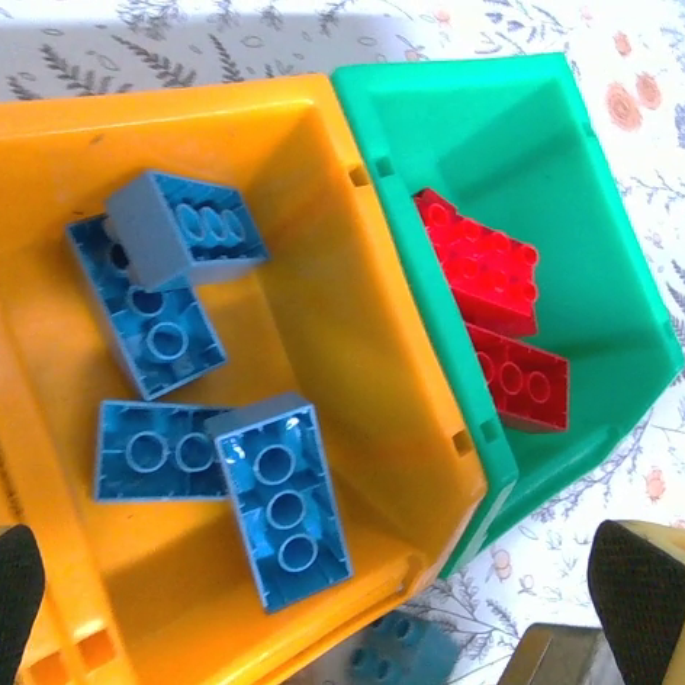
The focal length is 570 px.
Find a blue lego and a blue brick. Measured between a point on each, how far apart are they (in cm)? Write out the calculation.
Blue lego: at (270, 450), depth ≈ 17.5 cm
Blue brick: at (157, 454), depth ≈ 18.6 cm
Difference across the image ≈ 3.8 cm
Depth difference = 18.6 - 17.5 = 1.1 cm
Distance = sqrt(difference across the image^2 + depth difference^2) = sqrt(3.8^2 + 1.1^2) = 4.0 cm
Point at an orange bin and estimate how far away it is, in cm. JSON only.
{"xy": [154, 595], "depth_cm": 19.6}
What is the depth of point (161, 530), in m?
0.20
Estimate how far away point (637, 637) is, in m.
0.08
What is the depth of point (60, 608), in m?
0.12
